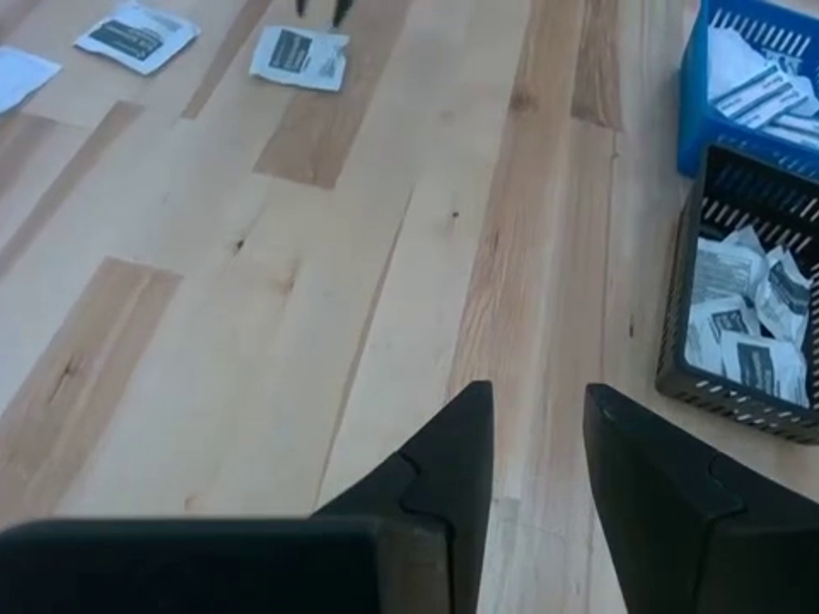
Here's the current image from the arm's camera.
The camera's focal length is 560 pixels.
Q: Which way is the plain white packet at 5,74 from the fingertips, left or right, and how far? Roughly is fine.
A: Close to 279mm left.
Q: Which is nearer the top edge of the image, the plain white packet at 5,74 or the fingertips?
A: The plain white packet at 5,74 is closer to the top edge than the fingertips.
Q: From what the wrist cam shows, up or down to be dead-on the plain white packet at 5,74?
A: Up, in the camera frame.
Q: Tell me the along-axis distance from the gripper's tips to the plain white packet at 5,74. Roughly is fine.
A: 235mm more.
